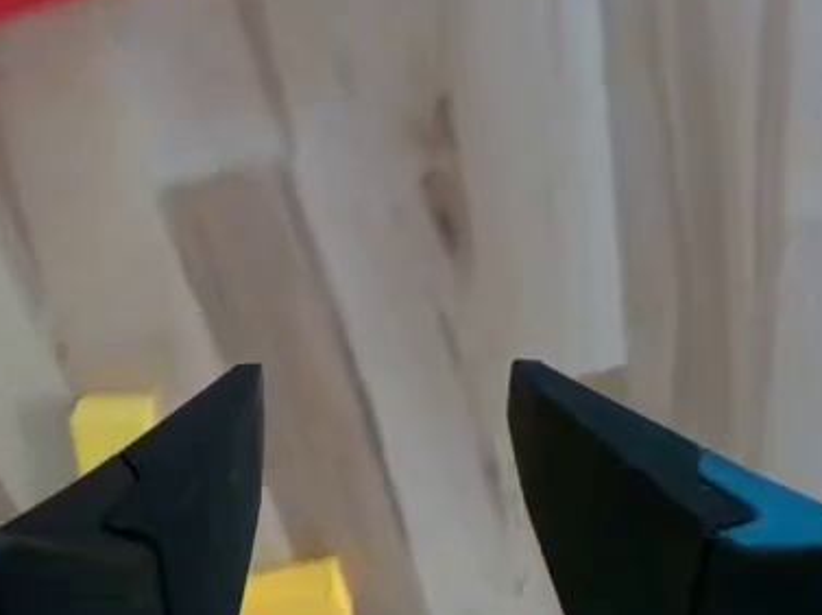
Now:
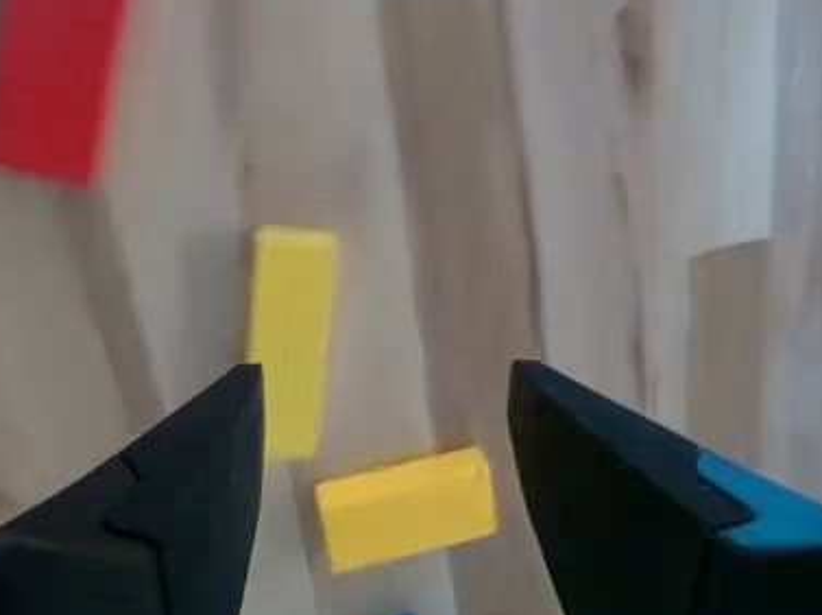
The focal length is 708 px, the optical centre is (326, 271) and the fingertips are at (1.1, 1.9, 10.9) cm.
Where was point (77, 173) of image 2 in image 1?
out of view
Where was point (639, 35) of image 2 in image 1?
[448, 194]
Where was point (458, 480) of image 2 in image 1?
[313, 593]
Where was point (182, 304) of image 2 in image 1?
[29, 459]
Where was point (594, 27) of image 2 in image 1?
[396, 191]
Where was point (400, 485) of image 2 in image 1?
[268, 593]
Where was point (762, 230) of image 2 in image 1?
[616, 357]
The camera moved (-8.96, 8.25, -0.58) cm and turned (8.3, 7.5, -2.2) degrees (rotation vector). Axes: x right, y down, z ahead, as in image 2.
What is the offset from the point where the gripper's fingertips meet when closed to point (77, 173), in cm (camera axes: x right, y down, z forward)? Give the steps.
In image 1: out of view, so can't triangulate
Estimated depth ~ 19.0 cm
Right of the camera = (x - centre x) * depth / focal length = (77 - 326) * 19.0 / 708 = -6.7 cm
Down from the camera = (y - centre y) * depth / focal length = (173 - 271) * 19.0 / 708 = -2.6 cm
Offset = (right, down, depth) - fingertips = (-6.7, -2.6, 19.0) - (1.1, 1.9, 10.9) = (-7.8, -4.5, 8.1) cm
Is that point where the fingertips would close? no
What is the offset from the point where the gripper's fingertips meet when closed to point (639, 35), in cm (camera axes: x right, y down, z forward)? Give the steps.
In image 1: (448, 194)
Lens distortion: small
Corrected for the turn = (448, 194) rotated by (-8.3, -7.5, 2.2) degrees = (355, 300)
Disparity in x = 355 - 639 = -284 px
Pixels from centre = 355 - 326 = 29 px
Depth = (focal length * move right - pixels from centre * move ahead) / disparity = (708 * (-8.96) - 29 * (-0.58)) / (-284) = (-6343.68 - (-16.82)) / (-284) = -6326.86 / (-284) = 22.3 cm
Right of the camera = (x - centre x) * depth / focal length = (639 - 326) * 22.3 / 708 = 9.9 cm
Down from the camera = (y - centre y) * depth / focal length = (35 - 271) * 22.3 / 708 = -7.4 cm
Offset = (right, down, depth) - fingertips = (9.9, -7.4, 22.3) - (1.1, 1.9, 10.9) = (8.8, -9.3, 11.4) cm
Is that point where the fingertips would close? no
